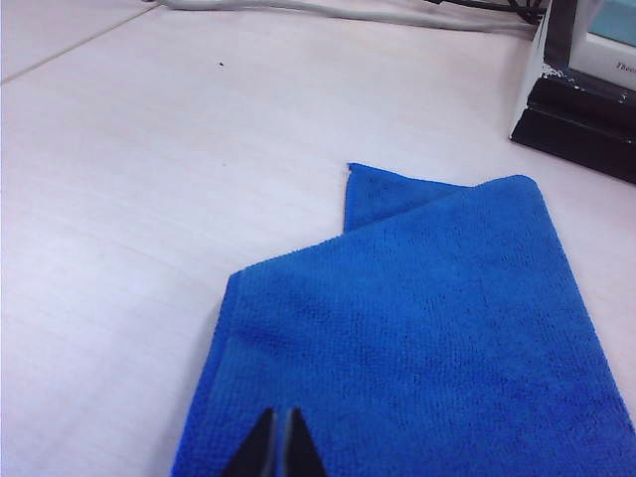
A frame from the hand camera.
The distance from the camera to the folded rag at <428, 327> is 192 mm.
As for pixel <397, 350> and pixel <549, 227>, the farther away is pixel <549, 227>.
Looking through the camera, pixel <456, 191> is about 277 mm away.
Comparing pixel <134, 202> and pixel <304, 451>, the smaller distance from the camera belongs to pixel <304, 451>.
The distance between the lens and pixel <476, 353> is 189 mm.
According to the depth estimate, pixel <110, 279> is 205 mm from the camera.
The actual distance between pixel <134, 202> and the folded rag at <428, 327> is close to 163 mm.
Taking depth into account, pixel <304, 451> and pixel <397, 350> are 105 mm apart.
